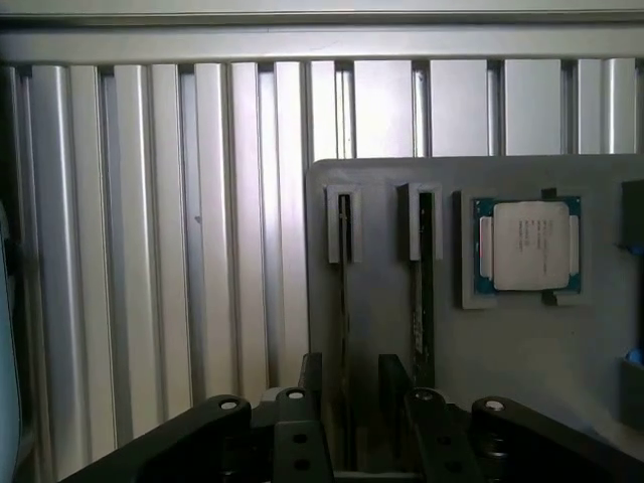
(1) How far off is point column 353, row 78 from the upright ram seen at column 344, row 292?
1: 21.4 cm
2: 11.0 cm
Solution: 2: 11.0 cm
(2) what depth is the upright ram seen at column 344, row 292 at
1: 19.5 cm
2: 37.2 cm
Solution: 1: 19.5 cm
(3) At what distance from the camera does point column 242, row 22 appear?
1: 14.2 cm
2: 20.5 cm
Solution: 2: 20.5 cm
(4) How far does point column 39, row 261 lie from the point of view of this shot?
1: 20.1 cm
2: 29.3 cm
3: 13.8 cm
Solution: 1: 20.1 cm
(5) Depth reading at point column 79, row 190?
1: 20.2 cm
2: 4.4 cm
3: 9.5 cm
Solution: 1: 20.2 cm
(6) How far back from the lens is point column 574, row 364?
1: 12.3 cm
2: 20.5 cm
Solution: 2: 20.5 cm
